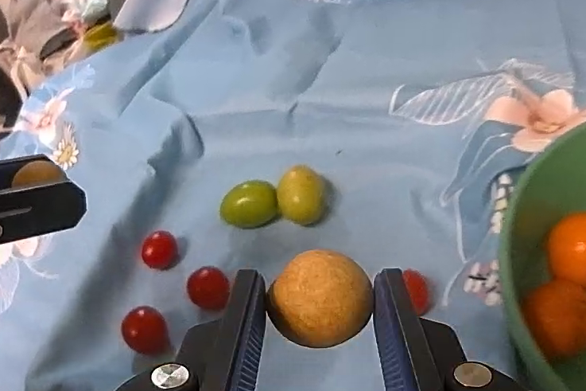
Moving the green fruit @ (249,205) over to the blue flowered cloth @ (399,61) requires a horizontal shift in the frame to the right.
Along the camera's depth axis, the green fruit @ (249,205) relative to the yellow-green fruit @ (320,299) is farther.
Along the camera's depth axis, the yellow-green fruit @ (320,299) relative to the blue flowered cloth @ (399,61) is closer.
The way the blue flowered cloth @ (399,61) must go, vertically in the frame, to land at the green fruit @ (249,205) is down.
the on-screen vertical direction for getting the blue flowered cloth @ (399,61) to the yellow-green fruit @ (320,299) is down
